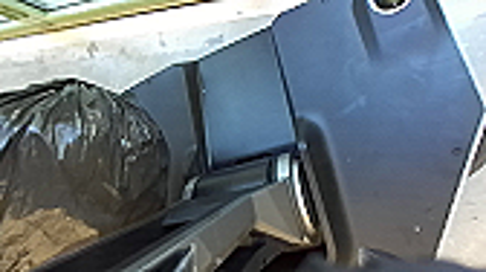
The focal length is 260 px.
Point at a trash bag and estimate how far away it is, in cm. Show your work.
Pixel: (85, 151)
Edges: (83, 82), (83, 221)
Apparent span = 221 - 82 = 139 px
Actual span: about 14.9 cm
Depth = focal length * actual span / apparent span = 260 * 14.9 / 139 = 27.9 cm
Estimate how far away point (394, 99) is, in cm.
37.6
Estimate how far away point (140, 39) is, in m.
0.947
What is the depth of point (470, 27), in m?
0.547
